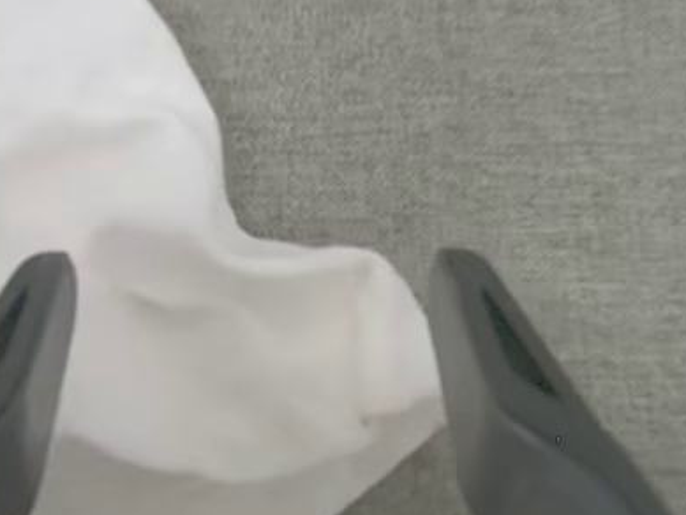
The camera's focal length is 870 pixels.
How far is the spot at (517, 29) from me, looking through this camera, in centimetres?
14.7 centimetres
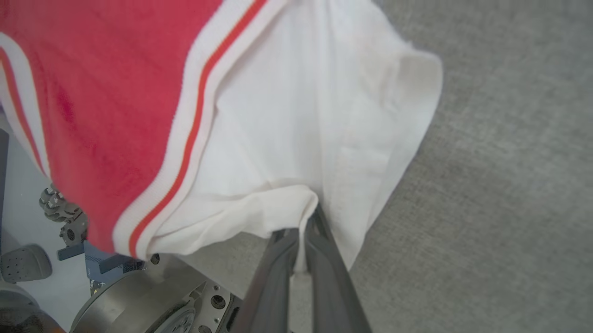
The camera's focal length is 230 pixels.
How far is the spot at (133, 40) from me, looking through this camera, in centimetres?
9.8 centimetres
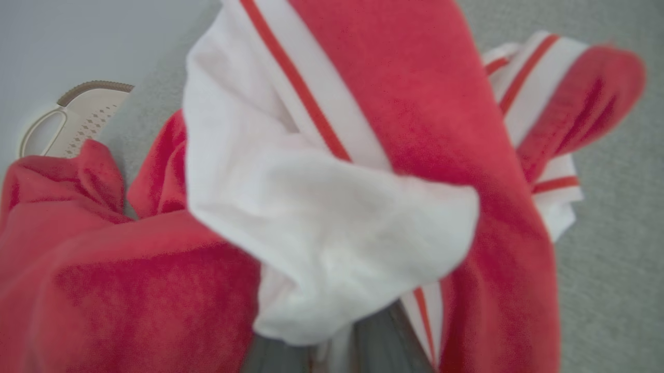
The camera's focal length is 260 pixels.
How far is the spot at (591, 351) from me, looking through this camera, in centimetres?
8.4 centimetres
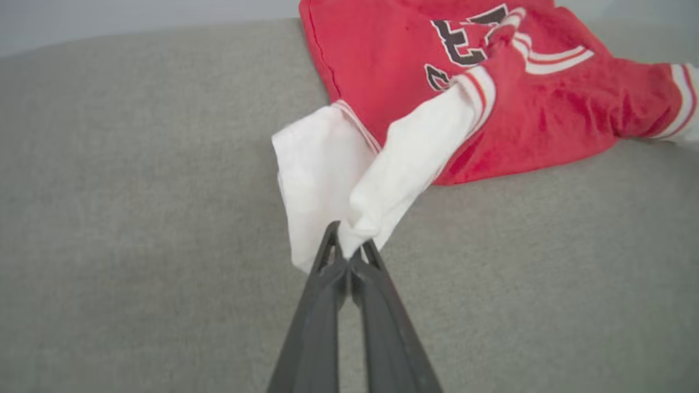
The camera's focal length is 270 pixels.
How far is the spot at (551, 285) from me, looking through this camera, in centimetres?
18.8 centimetres
